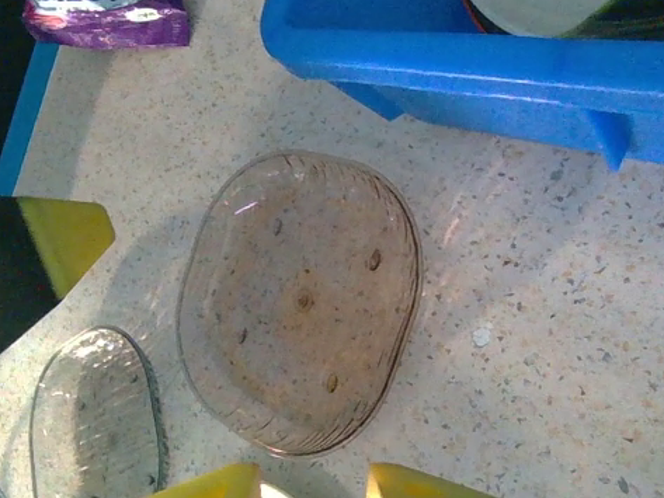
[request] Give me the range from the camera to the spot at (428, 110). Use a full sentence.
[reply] The image puts the spot at (428, 110) at a depth of 9.0 inches.
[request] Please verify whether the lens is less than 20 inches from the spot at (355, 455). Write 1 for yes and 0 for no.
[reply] 1
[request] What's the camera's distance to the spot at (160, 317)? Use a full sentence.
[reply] The camera depth at the spot at (160, 317) is 13.7 inches.
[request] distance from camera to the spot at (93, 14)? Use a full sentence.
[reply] Measured from the camera, the spot at (93, 14) is 15.0 inches away.
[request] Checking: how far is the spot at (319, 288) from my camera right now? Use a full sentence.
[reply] The camera sees the spot at (319, 288) at a depth of 11.0 inches.
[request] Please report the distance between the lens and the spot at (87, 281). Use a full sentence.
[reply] From the viewpoint of this photo, the spot at (87, 281) is 15.8 inches away.
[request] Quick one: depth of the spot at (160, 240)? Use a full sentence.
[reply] In this image, the depth of the spot at (160, 240) is roughly 14.2 inches.
